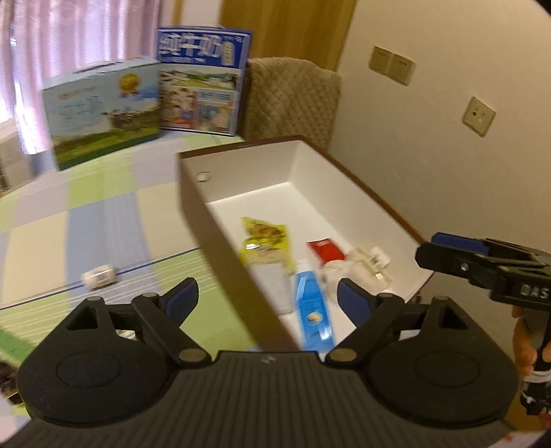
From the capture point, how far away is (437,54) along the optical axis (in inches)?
20.61

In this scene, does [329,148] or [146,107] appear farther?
[329,148]

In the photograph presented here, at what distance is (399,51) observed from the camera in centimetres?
62.3

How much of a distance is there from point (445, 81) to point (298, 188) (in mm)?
577

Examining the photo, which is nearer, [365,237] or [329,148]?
[365,237]

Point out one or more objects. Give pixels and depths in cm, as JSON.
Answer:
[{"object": "red sachet", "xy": [325, 249], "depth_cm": 40.5}, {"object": "yellow packet", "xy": [265, 238], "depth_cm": 40.4}, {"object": "blue tube", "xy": [313, 303], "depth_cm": 34.0}, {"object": "quilted beige cover", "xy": [293, 100], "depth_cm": 78.7}, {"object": "small white roll", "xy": [99, 275], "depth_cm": 29.2}, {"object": "checked tablecloth", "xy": [103, 214], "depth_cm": 39.2}]

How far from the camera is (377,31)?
2.130 ft

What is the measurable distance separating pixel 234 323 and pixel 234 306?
24 mm

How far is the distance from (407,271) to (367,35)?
81.7 centimetres

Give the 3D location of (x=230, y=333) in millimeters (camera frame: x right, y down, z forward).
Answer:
(-49, 146, 304)

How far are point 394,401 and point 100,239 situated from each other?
0.439 metres

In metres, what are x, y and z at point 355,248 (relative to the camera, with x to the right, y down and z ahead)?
(0.152, 0.050, 0.428)

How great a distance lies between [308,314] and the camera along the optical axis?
331 mm

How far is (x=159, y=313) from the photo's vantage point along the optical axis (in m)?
0.080

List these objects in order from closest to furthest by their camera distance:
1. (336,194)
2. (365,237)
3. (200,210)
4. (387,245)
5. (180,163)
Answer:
(200,210) → (180,163) → (387,245) → (365,237) → (336,194)

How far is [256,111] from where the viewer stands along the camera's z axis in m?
0.739

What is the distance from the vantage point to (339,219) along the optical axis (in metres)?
0.456

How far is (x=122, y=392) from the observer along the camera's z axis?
0.136 ft
